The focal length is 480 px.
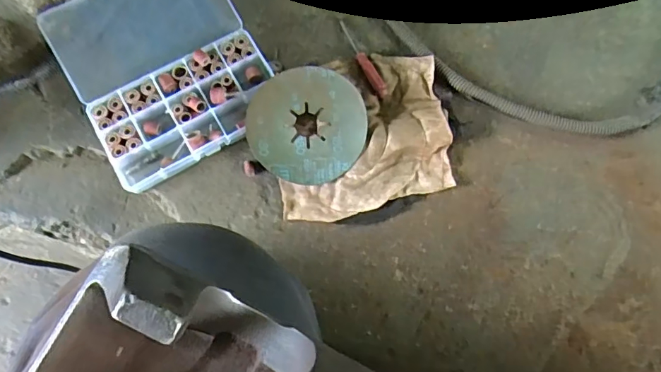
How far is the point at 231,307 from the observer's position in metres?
0.186

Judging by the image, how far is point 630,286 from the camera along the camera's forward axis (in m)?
0.429

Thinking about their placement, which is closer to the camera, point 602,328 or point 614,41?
point 602,328

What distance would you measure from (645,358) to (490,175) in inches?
8.01

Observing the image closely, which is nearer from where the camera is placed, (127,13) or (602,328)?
(602,328)

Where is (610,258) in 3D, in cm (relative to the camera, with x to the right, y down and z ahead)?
(25.6, 6.6, 43.9)

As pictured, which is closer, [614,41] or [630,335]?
[630,335]

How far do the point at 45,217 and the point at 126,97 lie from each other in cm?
13.7

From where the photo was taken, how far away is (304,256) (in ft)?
1.438

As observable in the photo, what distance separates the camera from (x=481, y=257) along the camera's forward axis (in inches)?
17.24

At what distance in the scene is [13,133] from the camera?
46.9 cm

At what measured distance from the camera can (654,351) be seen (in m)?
0.416

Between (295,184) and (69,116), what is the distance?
23.4 cm

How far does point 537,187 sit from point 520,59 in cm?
13.5

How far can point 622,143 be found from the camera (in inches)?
18.47

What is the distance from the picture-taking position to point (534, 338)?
16.56 inches

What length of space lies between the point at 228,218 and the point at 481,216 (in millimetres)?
236

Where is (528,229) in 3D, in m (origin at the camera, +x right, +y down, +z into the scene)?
(0.184, 0.040, 0.446)

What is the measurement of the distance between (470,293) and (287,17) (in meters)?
0.330

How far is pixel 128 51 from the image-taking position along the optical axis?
18.54 inches

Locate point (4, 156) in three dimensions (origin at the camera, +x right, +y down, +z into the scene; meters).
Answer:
(-0.315, -0.028, 0.465)
